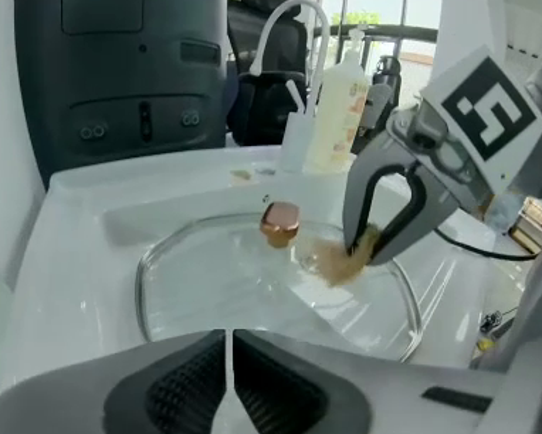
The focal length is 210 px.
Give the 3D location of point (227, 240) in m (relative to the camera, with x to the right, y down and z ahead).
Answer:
(-0.064, 0.035, 0.311)

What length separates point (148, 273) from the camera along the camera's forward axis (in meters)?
0.217

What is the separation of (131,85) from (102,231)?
1.065 feet

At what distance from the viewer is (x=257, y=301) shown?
21.3 cm

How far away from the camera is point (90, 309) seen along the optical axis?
0.126m

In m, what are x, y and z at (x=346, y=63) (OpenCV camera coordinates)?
(0.176, -0.331, 0.411)

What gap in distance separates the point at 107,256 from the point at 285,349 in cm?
23.6

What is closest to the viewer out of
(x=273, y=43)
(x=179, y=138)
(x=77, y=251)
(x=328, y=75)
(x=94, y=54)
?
(x=77, y=251)

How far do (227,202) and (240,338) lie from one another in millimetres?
275

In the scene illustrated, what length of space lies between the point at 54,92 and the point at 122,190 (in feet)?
0.853

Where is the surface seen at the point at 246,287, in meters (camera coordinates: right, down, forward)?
(-0.026, 0.079, 0.231)

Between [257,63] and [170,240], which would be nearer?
[170,240]

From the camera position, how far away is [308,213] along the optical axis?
509 millimetres

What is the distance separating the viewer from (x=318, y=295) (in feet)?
0.777

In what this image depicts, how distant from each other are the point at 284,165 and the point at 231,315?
1.103ft

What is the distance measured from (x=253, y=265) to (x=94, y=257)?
7.46 inches

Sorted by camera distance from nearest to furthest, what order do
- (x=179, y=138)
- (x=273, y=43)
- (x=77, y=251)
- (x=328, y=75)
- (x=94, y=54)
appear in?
(x=77, y=251) → (x=94, y=54) → (x=328, y=75) → (x=179, y=138) → (x=273, y=43)

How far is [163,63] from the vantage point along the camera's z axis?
366 millimetres

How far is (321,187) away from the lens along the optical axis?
51.1 centimetres

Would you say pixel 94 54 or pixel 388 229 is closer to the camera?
pixel 388 229

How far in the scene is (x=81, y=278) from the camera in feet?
0.467

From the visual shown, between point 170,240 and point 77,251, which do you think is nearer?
point 77,251

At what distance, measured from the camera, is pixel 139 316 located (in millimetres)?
157
